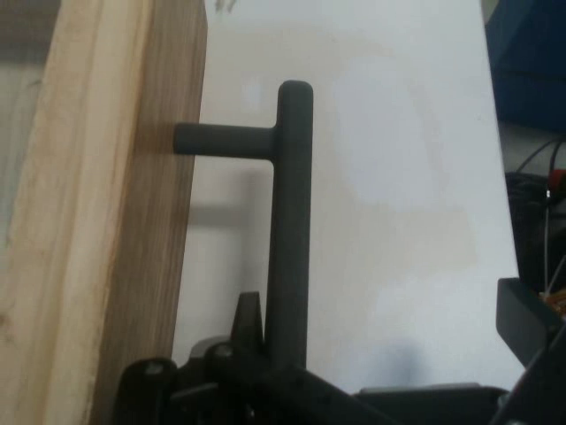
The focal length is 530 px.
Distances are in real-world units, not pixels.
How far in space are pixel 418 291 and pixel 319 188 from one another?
7.4cm

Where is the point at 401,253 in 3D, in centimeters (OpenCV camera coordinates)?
(6.0, 2.2, 27.5)

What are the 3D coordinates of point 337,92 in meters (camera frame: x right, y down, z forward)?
(0.031, -0.069, 0.308)

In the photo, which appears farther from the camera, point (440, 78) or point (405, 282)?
point (440, 78)

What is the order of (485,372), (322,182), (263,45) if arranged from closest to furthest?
(485,372)
(322,182)
(263,45)

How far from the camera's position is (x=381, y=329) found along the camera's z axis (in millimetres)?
261

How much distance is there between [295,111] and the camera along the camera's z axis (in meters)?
0.190

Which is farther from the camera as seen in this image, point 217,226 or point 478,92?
point 478,92

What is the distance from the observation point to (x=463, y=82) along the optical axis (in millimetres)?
315

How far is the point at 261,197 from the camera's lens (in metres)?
0.283

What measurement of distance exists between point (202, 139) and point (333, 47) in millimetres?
161

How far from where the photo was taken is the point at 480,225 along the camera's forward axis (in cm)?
28.3

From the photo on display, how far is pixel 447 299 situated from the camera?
0.268 m

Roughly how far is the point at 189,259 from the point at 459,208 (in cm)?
14.4

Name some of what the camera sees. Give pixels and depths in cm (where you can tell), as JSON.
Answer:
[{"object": "bar", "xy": [292, 222]}, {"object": "short post", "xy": [225, 141], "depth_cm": 18.8}]

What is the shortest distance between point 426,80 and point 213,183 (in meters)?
0.139

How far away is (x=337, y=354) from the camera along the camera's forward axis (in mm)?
256

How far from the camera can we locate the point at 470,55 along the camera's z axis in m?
0.322
